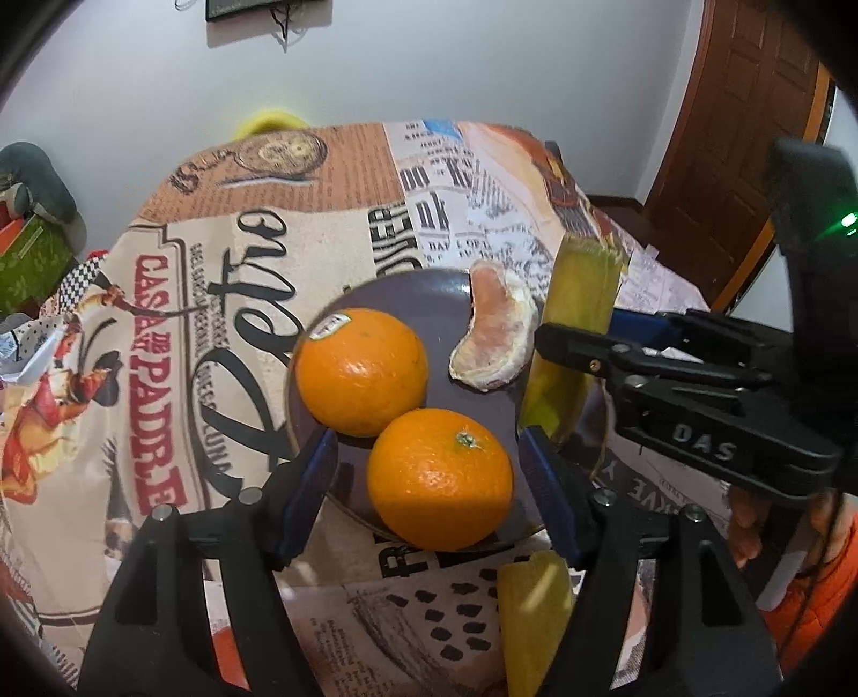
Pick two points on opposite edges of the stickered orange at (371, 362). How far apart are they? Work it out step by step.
Actual size ≈ 6.5 cm
Opposite edges: (306, 407), (415, 333)
Size in pixels = √((415 − 306)² + (407 − 333)²) = 132 px
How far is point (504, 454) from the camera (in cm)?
13.7
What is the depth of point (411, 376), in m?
0.156
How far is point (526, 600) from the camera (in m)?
0.105
